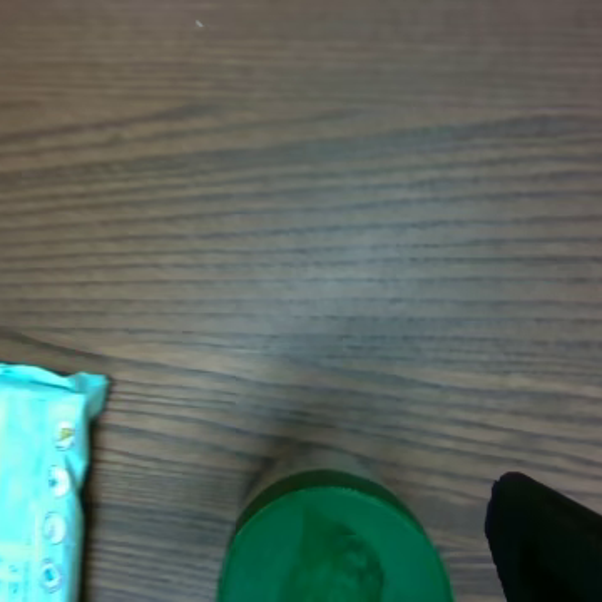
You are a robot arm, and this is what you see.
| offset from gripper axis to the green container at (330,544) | right 2.6 centimeters, down 4.6 centimeters |
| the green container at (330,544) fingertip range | 6.1 centimeters |
